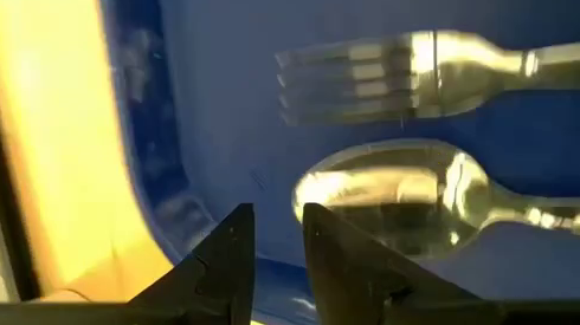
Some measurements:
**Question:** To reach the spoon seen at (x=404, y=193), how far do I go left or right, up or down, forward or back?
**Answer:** right by 37 mm, up by 3 mm, forward by 11 mm

